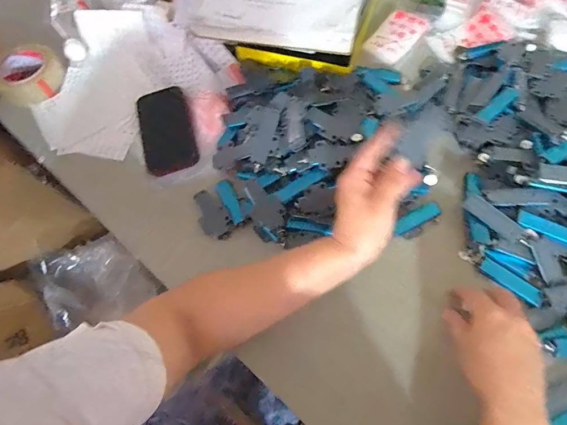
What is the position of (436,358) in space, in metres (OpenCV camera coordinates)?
(0.164, 0.156, 0.362)

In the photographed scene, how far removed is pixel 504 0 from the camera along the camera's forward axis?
60.2cm

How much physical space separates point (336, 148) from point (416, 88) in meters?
0.226

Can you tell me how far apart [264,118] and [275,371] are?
12.88 inches

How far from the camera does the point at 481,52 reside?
56.5 centimetres

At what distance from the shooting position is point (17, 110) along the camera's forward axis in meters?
0.606

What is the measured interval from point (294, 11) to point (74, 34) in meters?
0.418

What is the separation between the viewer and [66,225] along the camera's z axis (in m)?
0.757

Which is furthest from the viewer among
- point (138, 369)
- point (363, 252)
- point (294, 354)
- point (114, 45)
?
point (114, 45)

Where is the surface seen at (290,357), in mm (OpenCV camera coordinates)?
(8, 165, 383)

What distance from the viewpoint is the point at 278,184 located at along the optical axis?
1.533 ft

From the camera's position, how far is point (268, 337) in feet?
1.267

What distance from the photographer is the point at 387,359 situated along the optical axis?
1.233ft

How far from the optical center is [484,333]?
33.7cm

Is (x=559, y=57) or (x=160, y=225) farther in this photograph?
(x=559, y=57)

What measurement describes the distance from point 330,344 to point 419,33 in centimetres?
54.1

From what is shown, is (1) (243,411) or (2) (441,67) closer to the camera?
(1) (243,411)

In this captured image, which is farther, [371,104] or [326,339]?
[371,104]

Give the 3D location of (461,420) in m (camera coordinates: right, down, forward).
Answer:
(0.173, 0.202, 0.327)

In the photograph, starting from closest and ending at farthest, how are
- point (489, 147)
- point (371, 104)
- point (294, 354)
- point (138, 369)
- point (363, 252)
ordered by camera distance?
point (138, 369) → point (363, 252) → point (294, 354) → point (489, 147) → point (371, 104)

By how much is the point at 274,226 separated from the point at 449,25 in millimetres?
504

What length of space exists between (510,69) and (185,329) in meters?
0.599

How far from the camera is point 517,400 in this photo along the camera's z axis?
30.2 cm
